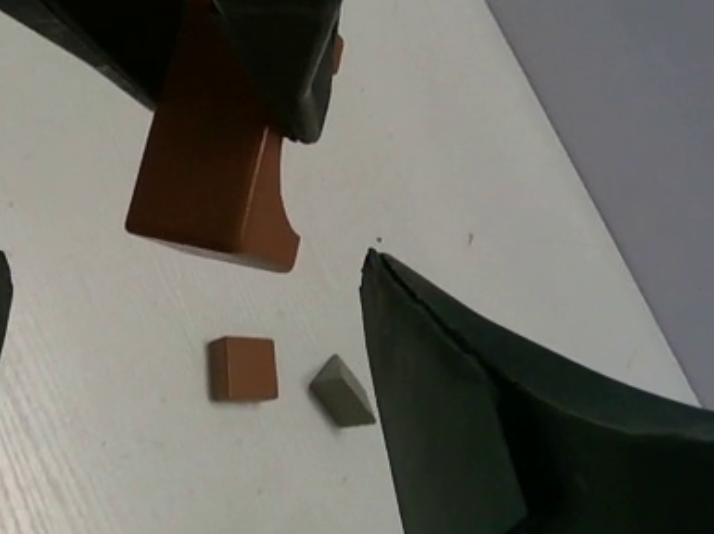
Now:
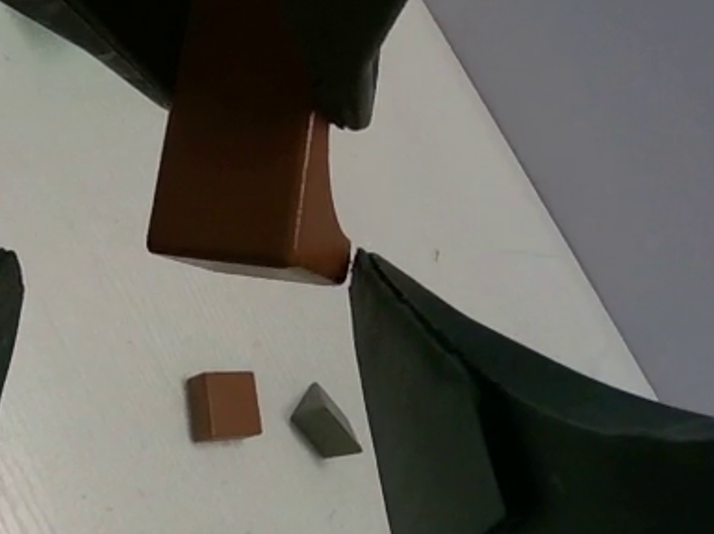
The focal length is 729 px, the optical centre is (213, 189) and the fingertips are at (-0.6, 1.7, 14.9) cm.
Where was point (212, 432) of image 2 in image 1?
[229, 394]
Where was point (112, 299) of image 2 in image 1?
[140, 261]
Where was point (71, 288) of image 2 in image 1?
[101, 249]
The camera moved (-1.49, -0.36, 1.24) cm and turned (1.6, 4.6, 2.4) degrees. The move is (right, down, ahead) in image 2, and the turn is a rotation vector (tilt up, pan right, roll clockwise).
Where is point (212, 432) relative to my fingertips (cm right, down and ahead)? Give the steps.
Match in image 1: (229, 394)
Lens distortion: small
Without the rotation = (229, 394) rotated by (-1.6, -4.6, -2.4) degrees = (179, 417)
Shift in x = 179 − 212 = -33 px
Pixels from centre = 179 − 213 = -34 px
Depth = (focal length × move right − pixels from centre × move ahead) / shift = (729 × (-1.49) − (-34) × 1.24) / (-33) = (-1086.21 − (-42.16)) / (-33) = -1044.05 / (-33) = 31.6 cm
Right of the camera = (x − centre x) × depth / focal length = (212 − 213) × 31.6 / 729 = 0.0 cm
Down from the camera = (y − centre y) × depth / focal length = (432 − 189) × 31.6 / 729 = 10.5 cm
Offset = (right, down, depth) − fingertips = (0.0, 10.5, 31.6) − (-0.6, 1.7, 14.9) = (0.6, 8.8, 16.7) cm
Between the fingers? no
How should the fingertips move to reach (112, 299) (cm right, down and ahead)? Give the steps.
Match in image 1: (140, 261)
Lens distortion: small
Without the rotation = (140, 261) rotated by (-1.6, -4.6, -2.4) degrees = (84, 287)
Shift in x = 84 − 112 = -28 px
Pixels from centre = 84 − 213 = -129 px
Depth = (focal length × move right − pixels from centre × move ahead) / shift = (729 × (-1.49) − (-129) × 1.24) / (-28) = (-1086.21 − (-159.96)) / (-28) = -926.25 / (-28) = 33.1 cm
Right of the camera = (x − centre x) × depth / focal length = (112 − 213) × 33.1 / 729 = -4.6 cm
Down from the camera = (y − centre y) × depth / focal length = (299 − 189) × 33.1 / 729 = 5.0 cm
Offset = (right, down, depth) − fingertips = (-4.6, 5.0, 33.1) − (-0.6, 1.7, 14.9) = (-4.0, 3.3, 18.2) cm
Between the fingers? no
